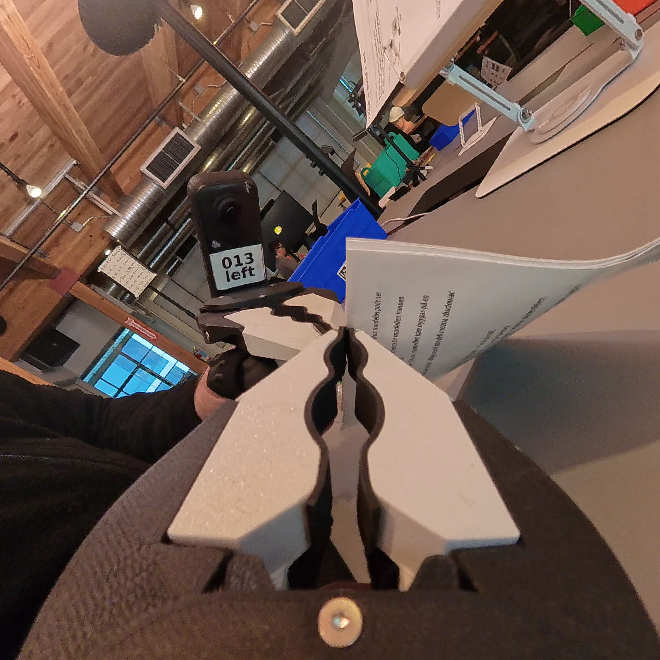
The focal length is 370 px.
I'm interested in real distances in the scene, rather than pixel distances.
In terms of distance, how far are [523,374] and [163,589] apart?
0.244 metres

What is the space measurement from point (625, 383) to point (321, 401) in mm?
174

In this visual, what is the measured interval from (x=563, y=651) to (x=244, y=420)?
7.0 cm

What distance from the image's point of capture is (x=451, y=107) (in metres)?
2.174

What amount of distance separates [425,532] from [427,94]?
99.50 inches

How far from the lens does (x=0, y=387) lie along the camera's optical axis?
14.44 inches

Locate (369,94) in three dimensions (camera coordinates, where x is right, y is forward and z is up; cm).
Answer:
(6.5, 62.0, 36.2)

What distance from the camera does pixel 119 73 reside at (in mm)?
4251

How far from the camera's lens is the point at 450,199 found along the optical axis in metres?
0.667

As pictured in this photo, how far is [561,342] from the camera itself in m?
0.234

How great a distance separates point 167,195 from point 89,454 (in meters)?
5.269

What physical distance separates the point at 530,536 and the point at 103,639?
0.067 meters

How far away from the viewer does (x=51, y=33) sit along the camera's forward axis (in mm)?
3227

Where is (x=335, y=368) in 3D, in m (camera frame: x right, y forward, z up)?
(0.003, 0.126, -0.014)

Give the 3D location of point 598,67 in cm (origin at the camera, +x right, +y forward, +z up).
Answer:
(33.0, 47.4, 31.5)

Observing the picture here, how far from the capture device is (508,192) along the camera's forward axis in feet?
1.518

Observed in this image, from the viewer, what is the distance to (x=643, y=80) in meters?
0.363

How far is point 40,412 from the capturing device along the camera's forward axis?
0.387 metres
